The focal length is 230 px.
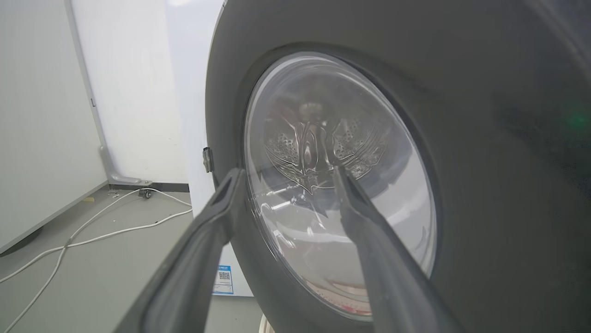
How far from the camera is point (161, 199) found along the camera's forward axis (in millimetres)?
1122

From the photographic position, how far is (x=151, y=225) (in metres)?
0.940

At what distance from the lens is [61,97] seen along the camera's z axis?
858mm

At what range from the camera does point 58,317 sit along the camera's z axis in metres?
0.573

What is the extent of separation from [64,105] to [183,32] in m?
0.883

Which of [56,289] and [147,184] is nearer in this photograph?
[56,289]

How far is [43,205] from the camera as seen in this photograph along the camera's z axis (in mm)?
816

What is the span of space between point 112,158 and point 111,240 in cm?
45.7

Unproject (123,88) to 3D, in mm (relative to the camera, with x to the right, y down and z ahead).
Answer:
(-747, -320, 982)

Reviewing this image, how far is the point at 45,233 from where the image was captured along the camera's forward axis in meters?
0.869

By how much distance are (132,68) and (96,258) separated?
76.2cm

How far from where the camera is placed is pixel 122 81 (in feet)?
3.188

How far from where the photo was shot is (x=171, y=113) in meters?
1.020

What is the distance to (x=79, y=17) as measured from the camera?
86.9cm

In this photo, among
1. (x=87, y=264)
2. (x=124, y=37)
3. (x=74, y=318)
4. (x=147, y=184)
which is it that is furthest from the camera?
(x=147, y=184)

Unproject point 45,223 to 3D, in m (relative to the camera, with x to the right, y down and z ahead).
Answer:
(-0.952, 0.242, 0.823)

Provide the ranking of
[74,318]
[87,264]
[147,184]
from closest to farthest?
1. [74,318]
2. [87,264]
3. [147,184]

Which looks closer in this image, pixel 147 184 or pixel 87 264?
pixel 87 264

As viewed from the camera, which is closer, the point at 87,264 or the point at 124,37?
the point at 87,264

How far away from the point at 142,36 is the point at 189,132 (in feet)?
2.490

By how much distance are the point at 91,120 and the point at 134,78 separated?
29.4 centimetres

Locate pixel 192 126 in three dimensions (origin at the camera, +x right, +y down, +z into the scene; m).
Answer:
(-0.197, -0.067, 0.442)

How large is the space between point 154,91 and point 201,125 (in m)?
0.739
